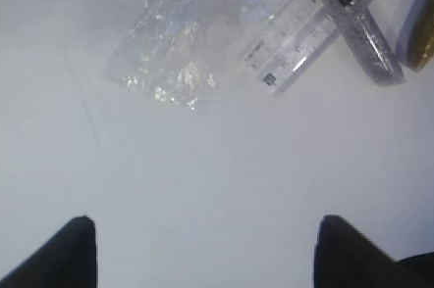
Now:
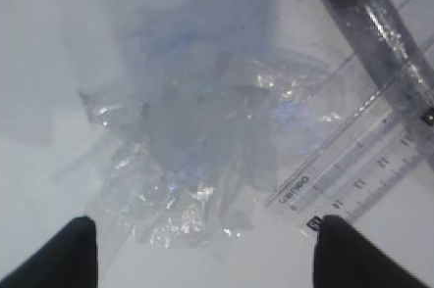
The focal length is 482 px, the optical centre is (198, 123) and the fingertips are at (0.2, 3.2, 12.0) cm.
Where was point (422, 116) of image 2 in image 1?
out of view
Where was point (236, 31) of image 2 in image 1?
out of view
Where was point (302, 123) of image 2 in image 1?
[261, 1]
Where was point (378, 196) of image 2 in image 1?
[312, 59]
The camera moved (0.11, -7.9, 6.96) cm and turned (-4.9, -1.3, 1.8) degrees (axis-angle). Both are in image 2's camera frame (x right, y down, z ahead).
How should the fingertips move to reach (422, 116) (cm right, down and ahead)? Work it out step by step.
Match in image 1: out of view, so can't triangulate
Depth by eye ≈ 15.7 cm
Right of the camera = (x − centre x) × depth ÷ focal length = (422 − 198) × 15.7 ÷ 482 = 7.3 cm
Down from the camera = (y − centre y) × depth ÷ focal length = (116 − 123) × 15.7 ÷ 482 = -0.2 cm
Offset = (right, down, depth) − fingertips = (7.3, -0.2, 15.7) − (0.2, 3.2, 12.0) = (7.1, -3.4, 3.7) cm
Would the fingertips close on that exact spot? no
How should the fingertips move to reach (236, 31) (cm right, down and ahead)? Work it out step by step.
Match in image 1: out of view, so can't triangulate
Depth by eye ≈ 14.9 cm
Right of the camera = (x − centre x) × depth ÷ focal length = (236 − 198) × 14.9 ÷ 482 = 1.2 cm
Down from the camera = (y − centre y) × depth ÷ focal length = (31 − 123) × 14.9 ÷ 482 = -2.8 cm
Offset = (right, down, depth) − fingertips = (1.2, -2.8, 14.9) − (0.2, 3.2, 12.0) = (1.0, -6.0, 2.9) cm
Would the fingertips close on that exact spot? no
